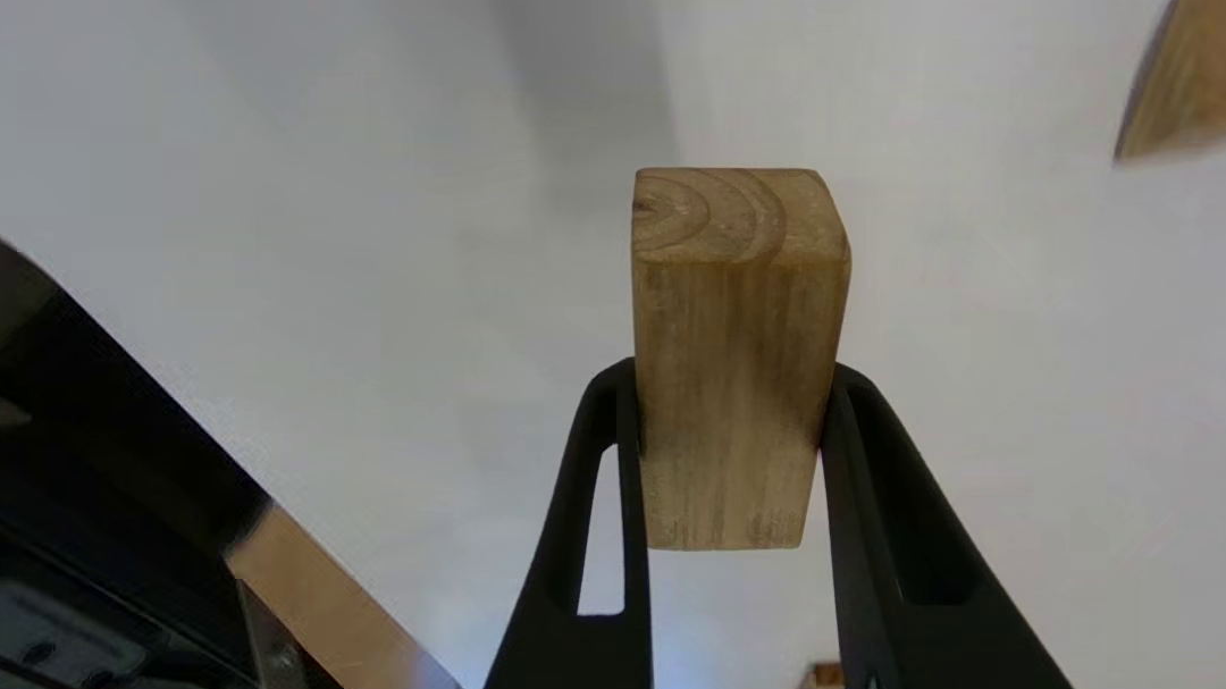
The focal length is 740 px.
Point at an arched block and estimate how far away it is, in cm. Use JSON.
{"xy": [732, 349], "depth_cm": 10.0}
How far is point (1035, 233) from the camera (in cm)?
21.0
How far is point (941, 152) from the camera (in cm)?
18.8
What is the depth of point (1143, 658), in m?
0.487
